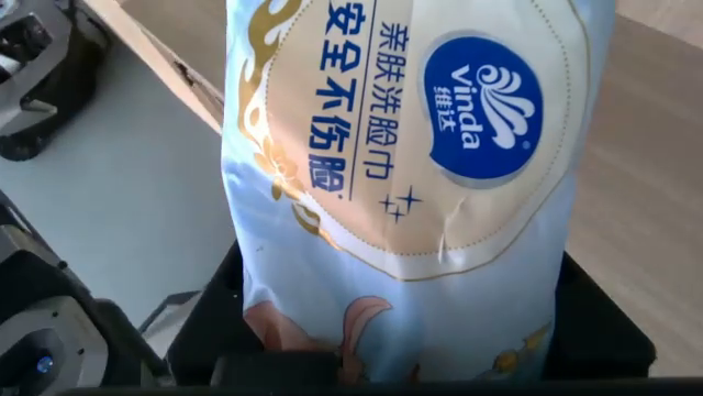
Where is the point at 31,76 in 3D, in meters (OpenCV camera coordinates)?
(-1.199, -0.447, 1.342)

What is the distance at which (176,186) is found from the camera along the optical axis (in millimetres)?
1267

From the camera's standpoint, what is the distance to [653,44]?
0.462 metres

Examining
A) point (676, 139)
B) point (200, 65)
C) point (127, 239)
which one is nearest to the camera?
point (676, 139)

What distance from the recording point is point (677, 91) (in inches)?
17.39

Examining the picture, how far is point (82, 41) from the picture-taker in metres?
1.461

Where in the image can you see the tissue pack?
[406,187]

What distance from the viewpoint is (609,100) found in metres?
0.461

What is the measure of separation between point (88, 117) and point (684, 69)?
1793mm

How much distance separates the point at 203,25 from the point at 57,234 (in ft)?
3.759

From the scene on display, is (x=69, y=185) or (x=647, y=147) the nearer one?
(x=647, y=147)

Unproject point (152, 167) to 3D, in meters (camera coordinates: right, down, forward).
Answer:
(-0.724, -0.102, 1.309)

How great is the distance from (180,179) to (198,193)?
9.2 centimetres

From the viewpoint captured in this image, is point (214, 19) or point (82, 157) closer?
point (214, 19)

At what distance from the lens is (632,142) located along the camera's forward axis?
43.4 cm

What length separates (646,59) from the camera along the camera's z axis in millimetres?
459

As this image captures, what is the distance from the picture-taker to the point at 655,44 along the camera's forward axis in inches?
18.15

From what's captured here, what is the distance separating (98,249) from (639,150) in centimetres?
148.4
